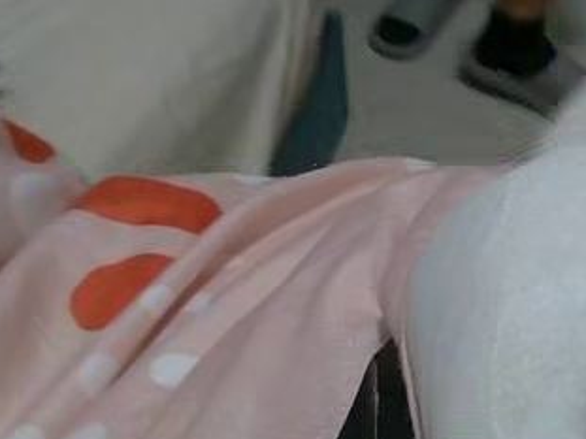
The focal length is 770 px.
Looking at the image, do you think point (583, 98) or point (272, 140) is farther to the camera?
point (272, 140)

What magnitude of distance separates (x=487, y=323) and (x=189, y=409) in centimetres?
7.4

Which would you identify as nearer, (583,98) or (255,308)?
(255,308)

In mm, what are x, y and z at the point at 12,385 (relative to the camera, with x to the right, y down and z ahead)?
(-67, 40, 190)

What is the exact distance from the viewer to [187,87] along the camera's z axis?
0.735m

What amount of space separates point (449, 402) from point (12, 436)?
13.3cm

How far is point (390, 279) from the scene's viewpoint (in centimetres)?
11.6

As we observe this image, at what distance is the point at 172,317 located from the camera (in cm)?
19.1

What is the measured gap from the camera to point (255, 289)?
0.177 m

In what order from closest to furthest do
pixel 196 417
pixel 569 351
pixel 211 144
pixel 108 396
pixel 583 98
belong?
1. pixel 569 351
2. pixel 196 417
3. pixel 108 396
4. pixel 583 98
5. pixel 211 144

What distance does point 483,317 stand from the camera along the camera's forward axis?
70 mm

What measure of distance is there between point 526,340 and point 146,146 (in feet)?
2.067

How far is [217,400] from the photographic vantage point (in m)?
0.124

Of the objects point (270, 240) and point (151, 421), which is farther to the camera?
point (270, 240)

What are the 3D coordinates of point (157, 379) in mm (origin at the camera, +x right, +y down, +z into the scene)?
(-28, 34, 164)

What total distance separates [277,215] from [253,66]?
2.061ft

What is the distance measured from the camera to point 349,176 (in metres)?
0.220

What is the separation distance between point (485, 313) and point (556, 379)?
10 mm

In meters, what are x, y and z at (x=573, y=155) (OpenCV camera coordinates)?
(0.031, -0.007, 0.083)

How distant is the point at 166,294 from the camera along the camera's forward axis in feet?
0.641

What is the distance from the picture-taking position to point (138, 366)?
176 millimetres

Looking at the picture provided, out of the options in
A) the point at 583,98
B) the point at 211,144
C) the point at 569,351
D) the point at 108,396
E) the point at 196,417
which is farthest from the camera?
the point at 211,144
